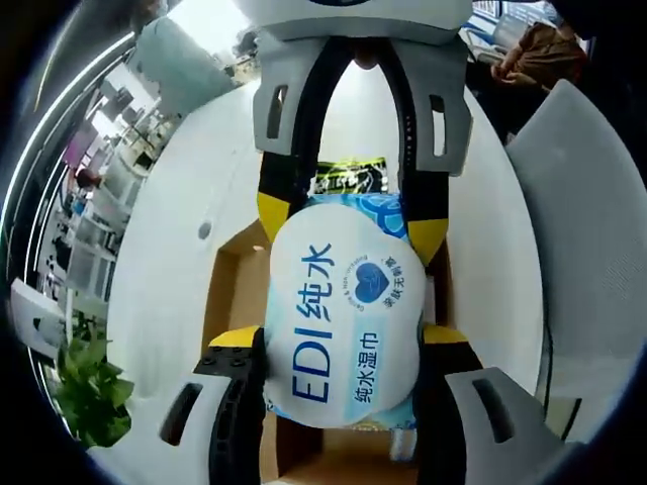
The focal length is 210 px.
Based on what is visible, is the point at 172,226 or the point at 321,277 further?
the point at 172,226

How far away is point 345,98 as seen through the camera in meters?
0.447

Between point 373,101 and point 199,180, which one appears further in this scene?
point 199,180

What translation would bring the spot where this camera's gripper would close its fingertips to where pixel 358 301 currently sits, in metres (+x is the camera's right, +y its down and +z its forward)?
(0.013, -0.022, -0.040)

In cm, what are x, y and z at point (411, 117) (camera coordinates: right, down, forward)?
(3.3, -4.9, 7.6)

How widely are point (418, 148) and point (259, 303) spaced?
0.917 ft

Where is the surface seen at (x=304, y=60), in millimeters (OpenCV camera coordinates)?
(-12, -76, 71)

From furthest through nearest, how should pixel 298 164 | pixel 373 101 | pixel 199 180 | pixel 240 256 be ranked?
1. pixel 199 180
2. pixel 373 101
3. pixel 240 256
4. pixel 298 164

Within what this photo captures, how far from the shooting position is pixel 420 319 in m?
0.082

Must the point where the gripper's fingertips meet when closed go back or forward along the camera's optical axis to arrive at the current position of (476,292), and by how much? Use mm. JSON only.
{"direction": "forward", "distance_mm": 99}

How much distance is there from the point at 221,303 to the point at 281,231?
0.818 feet

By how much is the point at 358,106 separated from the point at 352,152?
0.153 m

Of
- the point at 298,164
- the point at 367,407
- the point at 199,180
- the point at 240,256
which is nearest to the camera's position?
the point at 367,407

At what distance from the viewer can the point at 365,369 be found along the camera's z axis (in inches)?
2.93

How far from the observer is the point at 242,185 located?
40.7 centimetres

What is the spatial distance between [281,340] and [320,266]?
3.9 cm

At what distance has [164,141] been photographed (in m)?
2.487

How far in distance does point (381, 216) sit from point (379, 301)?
0.042m

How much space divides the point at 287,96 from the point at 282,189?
0.046 meters

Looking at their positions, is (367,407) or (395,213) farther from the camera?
(395,213)

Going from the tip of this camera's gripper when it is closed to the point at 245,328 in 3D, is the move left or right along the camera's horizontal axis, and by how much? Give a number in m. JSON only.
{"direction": "left", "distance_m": 0.043}

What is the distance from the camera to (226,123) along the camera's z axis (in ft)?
1.854

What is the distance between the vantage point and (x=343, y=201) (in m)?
0.112

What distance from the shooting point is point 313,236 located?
9.9cm

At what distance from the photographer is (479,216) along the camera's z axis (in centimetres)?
26.0

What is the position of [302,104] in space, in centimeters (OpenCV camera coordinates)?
(-1.3, -5.8, 8.3)

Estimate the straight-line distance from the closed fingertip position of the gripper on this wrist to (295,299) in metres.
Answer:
0.041
